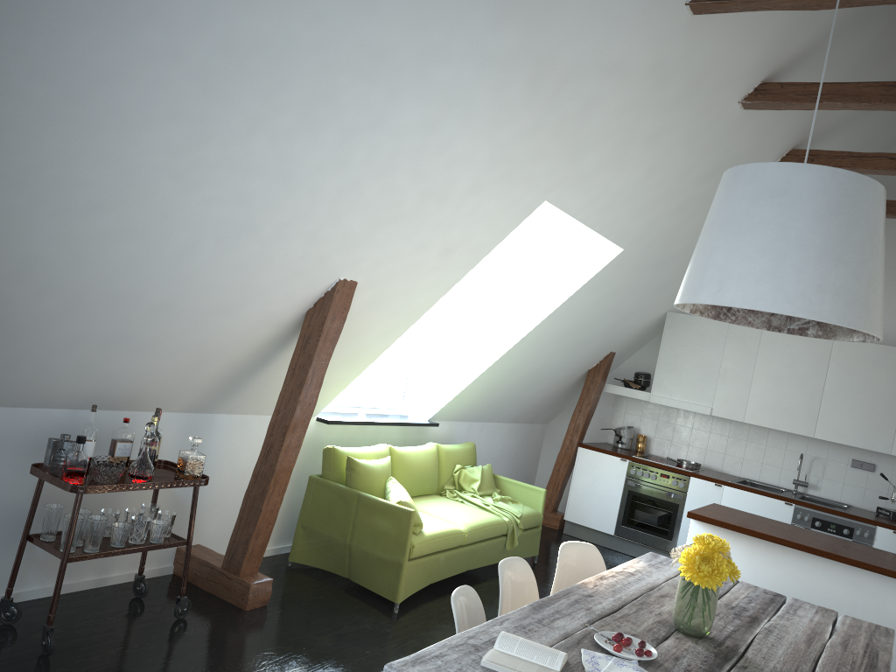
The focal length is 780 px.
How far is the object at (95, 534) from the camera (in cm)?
349.5
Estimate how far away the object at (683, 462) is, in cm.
751.3
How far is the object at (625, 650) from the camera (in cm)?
251.4
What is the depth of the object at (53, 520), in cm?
353.0
